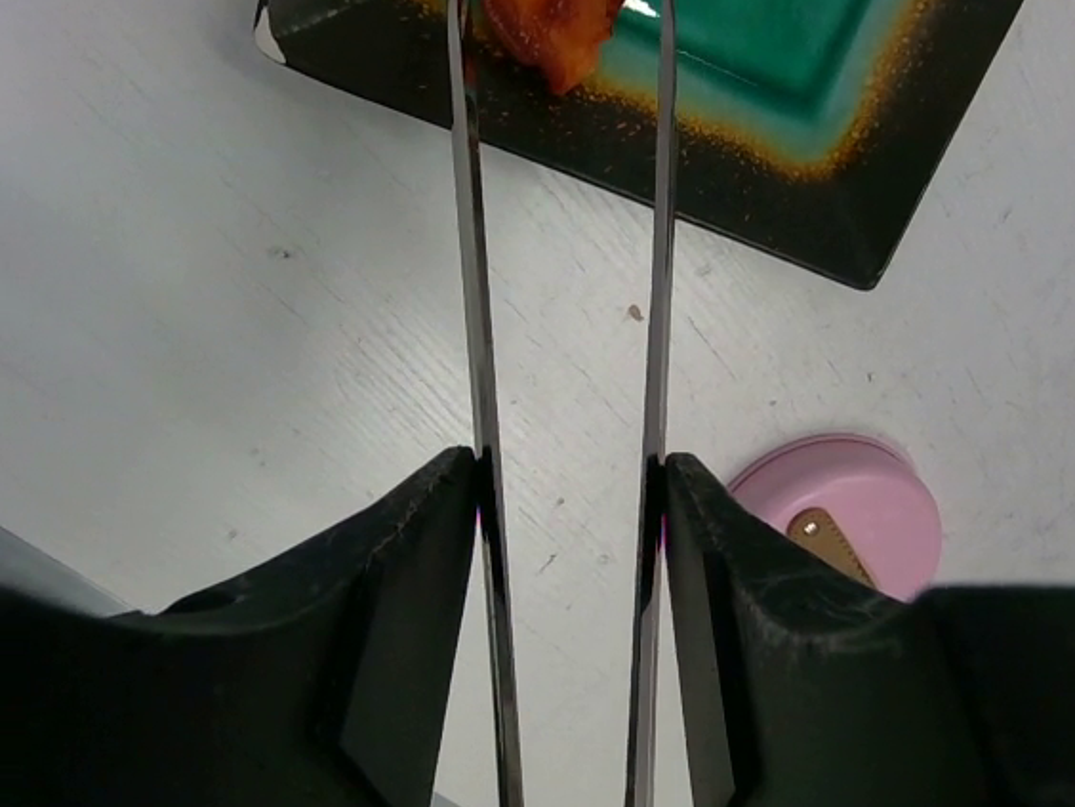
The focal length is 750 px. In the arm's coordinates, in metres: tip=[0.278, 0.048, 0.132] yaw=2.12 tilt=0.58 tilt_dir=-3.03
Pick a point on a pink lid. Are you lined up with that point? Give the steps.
Pink lid: at (852, 479)
Going straight down, the gripper lands at: (488, 311)
Error right in the image ≈ 0.137 m
Error up in the image ≈ -0.072 m
Image right, in the arm's axes = (cos(yaw), sin(yaw)) = (cos(2.12), sin(2.12)) = (-0.522, 0.853)
Image up, in the arm's axes = (-sin(yaw), cos(yaw)) = (-0.853, -0.522)
Move = error right × image right + error up × image up = 0.137 × (-0.522, 0.853) + (-0.072) × (-0.853, -0.522) = (-0.010, 0.154) m
Goal = tip + move = (0.278, 0.048) + (-0.010, 0.154) = (0.268, 0.202) m
Length of the move = √((-0.010)² + 0.154²) = 0.154 m
Lined up (within 0.02 m)? 0.154 ≥ 0.02, so no
